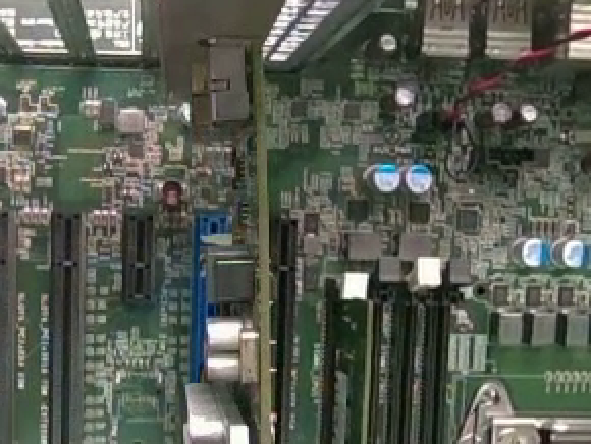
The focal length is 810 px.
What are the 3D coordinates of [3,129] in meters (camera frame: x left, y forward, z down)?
(0.084, 0.225, -0.027)

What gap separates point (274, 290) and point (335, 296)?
0.019 meters

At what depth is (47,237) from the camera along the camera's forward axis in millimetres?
227

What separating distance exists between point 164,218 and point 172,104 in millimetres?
33

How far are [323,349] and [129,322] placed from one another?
58mm

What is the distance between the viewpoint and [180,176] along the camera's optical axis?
0.770ft

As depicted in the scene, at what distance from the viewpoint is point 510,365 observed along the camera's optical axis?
0.828 ft

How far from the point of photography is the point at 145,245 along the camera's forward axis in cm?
22.5

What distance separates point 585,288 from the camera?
25.6 centimetres

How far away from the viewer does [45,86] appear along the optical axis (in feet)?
0.748

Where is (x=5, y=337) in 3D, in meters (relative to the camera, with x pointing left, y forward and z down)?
(0.084, 0.223, 0.033)

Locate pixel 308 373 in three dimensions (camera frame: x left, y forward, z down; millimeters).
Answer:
(-4, 240, 45)

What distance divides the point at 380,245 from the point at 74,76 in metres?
0.102

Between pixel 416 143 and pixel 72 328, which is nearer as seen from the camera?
pixel 72 328

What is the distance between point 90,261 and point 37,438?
0.055 m

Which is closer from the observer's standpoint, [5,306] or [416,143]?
[5,306]

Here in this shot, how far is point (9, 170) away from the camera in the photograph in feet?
0.740

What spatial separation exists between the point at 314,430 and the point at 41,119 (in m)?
0.122

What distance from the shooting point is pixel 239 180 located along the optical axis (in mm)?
236

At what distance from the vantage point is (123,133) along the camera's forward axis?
0.756 feet
